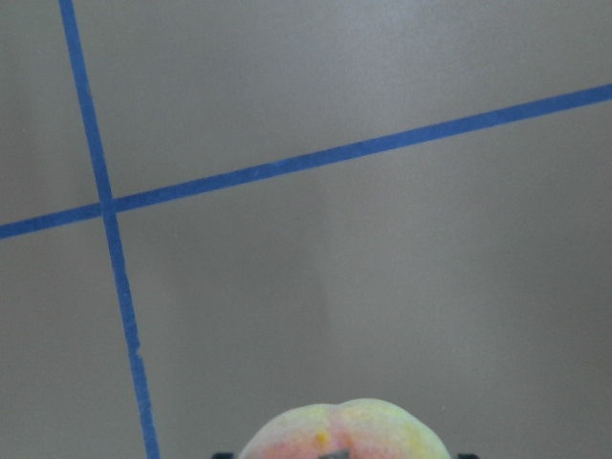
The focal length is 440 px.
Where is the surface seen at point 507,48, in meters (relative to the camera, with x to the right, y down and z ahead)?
(0.131, -0.117, 0.286)

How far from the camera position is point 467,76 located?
0.288 metres

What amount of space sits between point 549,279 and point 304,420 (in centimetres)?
19.2

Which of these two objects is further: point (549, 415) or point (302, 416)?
point (549, 415)

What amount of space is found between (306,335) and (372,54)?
0.194 metres

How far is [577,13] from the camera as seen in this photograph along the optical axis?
0.282 metres

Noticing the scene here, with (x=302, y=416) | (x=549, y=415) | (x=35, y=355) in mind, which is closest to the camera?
(x=302, y=416)

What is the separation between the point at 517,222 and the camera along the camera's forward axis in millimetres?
284

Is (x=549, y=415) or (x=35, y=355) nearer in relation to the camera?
(x=549, y=415)

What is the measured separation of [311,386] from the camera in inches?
11.66

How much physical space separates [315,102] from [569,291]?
205 mm

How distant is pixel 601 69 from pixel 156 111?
0.296 meters

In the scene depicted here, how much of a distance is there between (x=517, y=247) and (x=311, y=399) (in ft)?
0.552

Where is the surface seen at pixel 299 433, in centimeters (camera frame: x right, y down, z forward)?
(-0.3, 8.2, 17.5)

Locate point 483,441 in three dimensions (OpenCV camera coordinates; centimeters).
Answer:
(11.5, 13.8, 28.5)

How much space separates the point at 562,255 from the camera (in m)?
0.281

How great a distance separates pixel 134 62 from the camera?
12.26 inches

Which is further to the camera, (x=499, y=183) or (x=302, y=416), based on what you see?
(x=499, y=183)

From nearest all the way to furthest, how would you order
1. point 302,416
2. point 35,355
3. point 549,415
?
point 302,416, point 549,415, point 35,355

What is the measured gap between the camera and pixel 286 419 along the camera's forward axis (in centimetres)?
18.5

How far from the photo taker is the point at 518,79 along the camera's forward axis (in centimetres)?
28.5

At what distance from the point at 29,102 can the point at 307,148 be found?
0.206m

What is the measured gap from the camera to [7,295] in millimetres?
319
